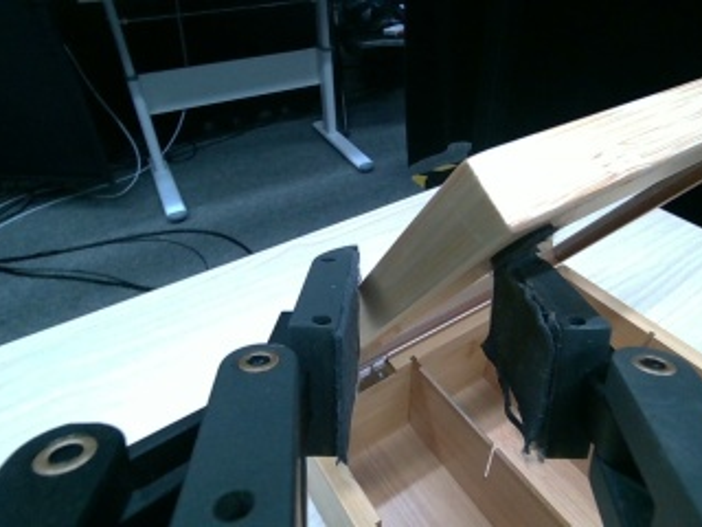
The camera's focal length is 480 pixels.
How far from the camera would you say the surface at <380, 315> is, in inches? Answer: It's about 5.0 in away.
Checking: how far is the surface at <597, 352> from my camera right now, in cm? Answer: 7.2 cm or so.
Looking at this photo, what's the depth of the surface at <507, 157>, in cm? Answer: I'd estimate 7.5 cm.
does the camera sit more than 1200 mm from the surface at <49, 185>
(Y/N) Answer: Y.
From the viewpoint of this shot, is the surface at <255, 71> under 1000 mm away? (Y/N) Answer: N.
